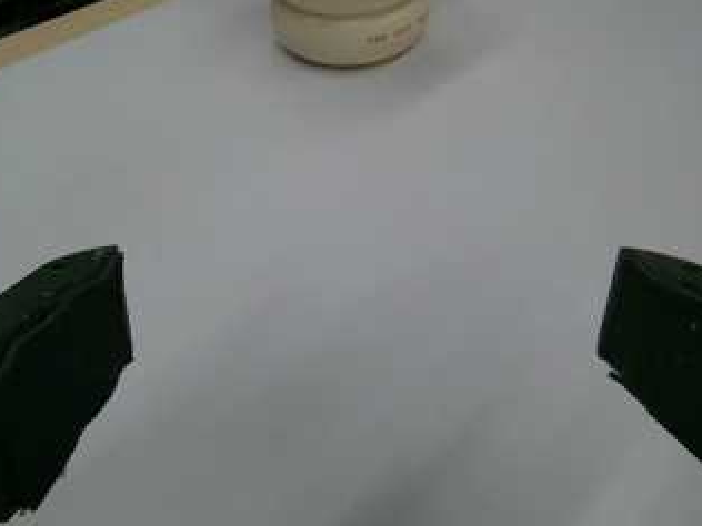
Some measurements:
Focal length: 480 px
What distance separates pixel (34,387) from the camera? Answer: 0.064 meters.
Which is farther away in this picture, pixel (654,78) or pixel (138,225)? Answer: Pixel (654,78).
how far away is pixel (609,487) from the camera in this shot Answer: 0.152 meters.
